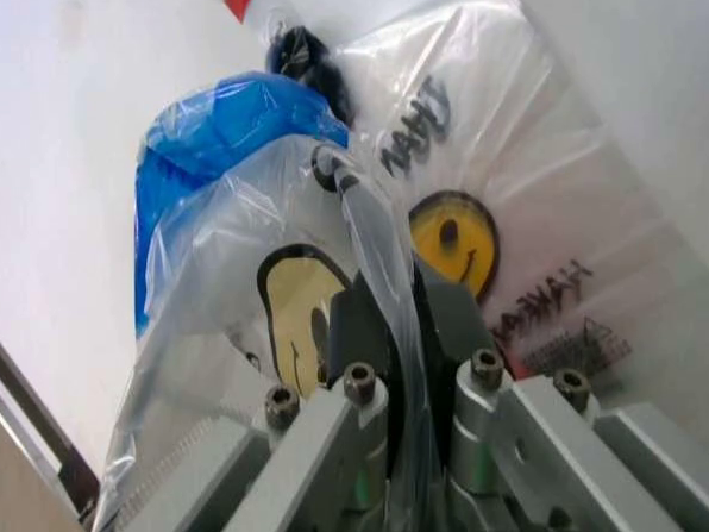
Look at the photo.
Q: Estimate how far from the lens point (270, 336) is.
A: 181 mm
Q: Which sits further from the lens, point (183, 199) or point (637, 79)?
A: Point (637, 79)
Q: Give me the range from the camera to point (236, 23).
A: 383 mm
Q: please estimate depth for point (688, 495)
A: 61 mm
